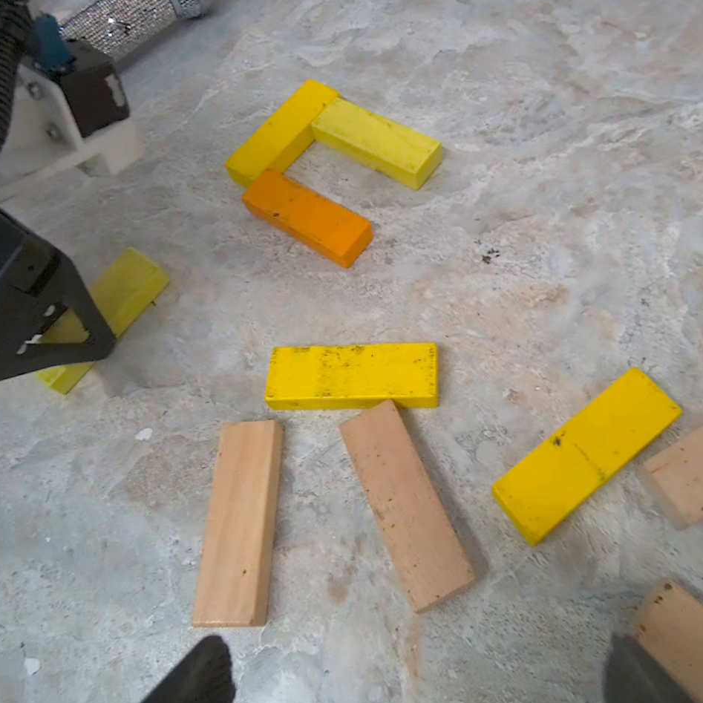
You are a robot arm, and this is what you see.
what is distance of the orange block near 324,225 to the camera
Approximately 30.9 centimeters.

What's the end-to-end length of the propped yellow block near 358,376?
Around 9.1 centimeters, longest side.

Set the gripper width for the propped yellow block near 358,376: how wide is it?
I'd put it at 3.1 centimeters.

